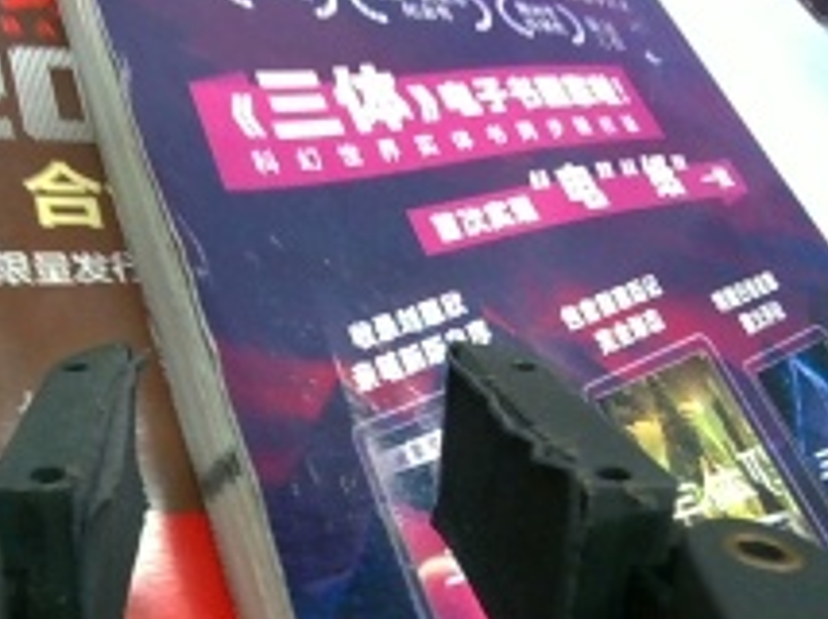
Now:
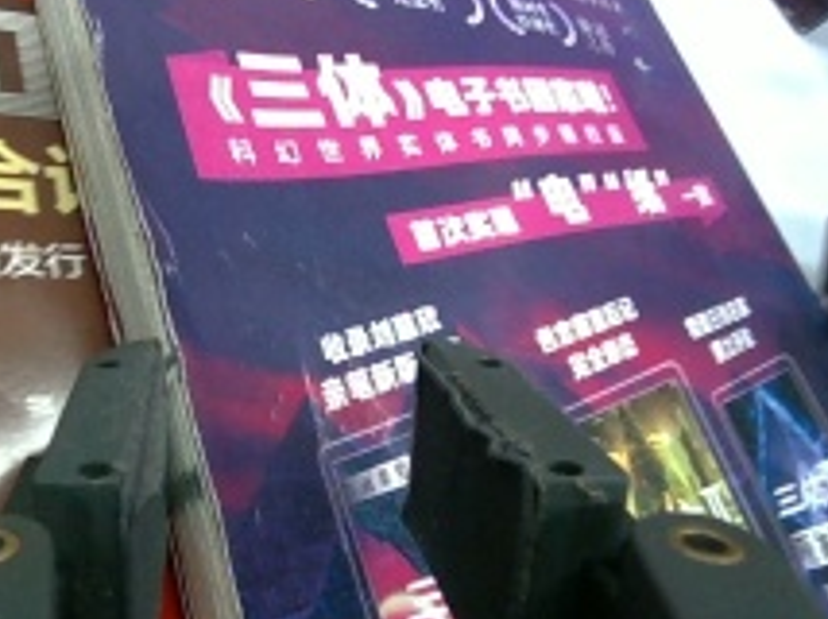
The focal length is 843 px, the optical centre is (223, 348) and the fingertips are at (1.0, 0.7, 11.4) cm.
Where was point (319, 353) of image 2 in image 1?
[348, 341]
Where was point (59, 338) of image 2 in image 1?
[129, 335]
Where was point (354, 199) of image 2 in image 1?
[375, 198]
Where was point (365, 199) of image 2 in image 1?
[386, 197]
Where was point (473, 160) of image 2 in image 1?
[490, 155]
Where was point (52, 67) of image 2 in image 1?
[90, 100]
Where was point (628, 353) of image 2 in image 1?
[655, 328]
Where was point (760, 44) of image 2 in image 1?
[781, 35]
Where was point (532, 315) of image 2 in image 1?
[556, 295]
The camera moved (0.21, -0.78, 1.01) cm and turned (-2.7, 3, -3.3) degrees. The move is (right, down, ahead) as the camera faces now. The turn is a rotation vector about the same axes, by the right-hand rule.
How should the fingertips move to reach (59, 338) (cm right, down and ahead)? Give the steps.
In image 1: (129, 335)
Lens distortion: small
With the camera's turn undone = (129, 335) rotated by (2.7, -3, 3.3) degrees = (86, 288)
Parallax in y = 288 - 338 = -50 px
Pixels from centre = 288 - 348 = -60 px
Depth = (focal length * move down - pixels from centre * move ahead) / parallax = (843 * (-0.78) - (-60) * 1.01) / (-50) = (-657.54 - (-60.6)) / (-50) = -596.94 / (-50) = 11.9 cm
Right of the camera = (x - centre x) * depth / focal length = (59 - 223) * 11.9 / 843 = -2.3 cm
Down from the camera = (y - centre y) * depth / focal length = (338 - 348) * 11.9 / 843 = -0.1 cm
Offset = (right, down, depth) - fingertips = (-2.3, -0.1, 11.9) - (1.0, 0.7, 11.4) = (-3.3, -0.8, 0.5) cm
Between the fingers? maybe
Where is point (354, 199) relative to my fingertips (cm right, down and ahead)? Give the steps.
In image 1: (375, 198)
Lens distortion: small
With the camera's turn undone = (375, 198) rotated by (2.7, -3, 3.3) degrees = (341, 166)
Parallax in y = 166 - 199 = -33 px
Pixels from centre = 166 - 348 = -182 px
Depth = (focal length * move down - pixels from centre * move ahead) / parallax = (843 * (-0.78) - (-182) * 1.01) / (-33) = (-657.54 - (-183.82)) / (-33) = -473.72 / (-33) = 14.4 cm
Right of the camera = (x - centre x) * depth / focal length = (354 - 223) * 14.4 / 843 = 2.2 cm
Down from the camera = (y - centre y) * depth / focal length = (199 - 348) * 14.4 / 843 = -2.5 cm
Offset = (right, down, depth) - fingertips = (2.2, -2.5, 14.4) - (1.0, 0.7, 11.4) = (1.2, -3.2, 3.0) cm
Between the fingers? no
